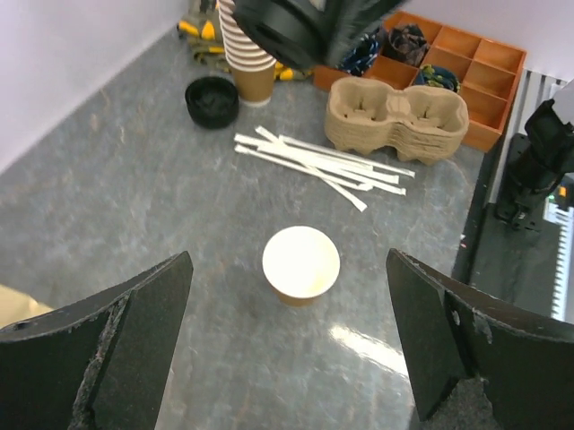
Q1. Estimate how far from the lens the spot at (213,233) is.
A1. 20.6 inches

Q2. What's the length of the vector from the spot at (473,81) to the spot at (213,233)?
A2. 22.8 inches

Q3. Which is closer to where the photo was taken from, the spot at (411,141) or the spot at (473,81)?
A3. the spot at (411,141)

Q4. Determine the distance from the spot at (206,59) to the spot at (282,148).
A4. 11.1 inches

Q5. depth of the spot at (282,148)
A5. 23.6 inches

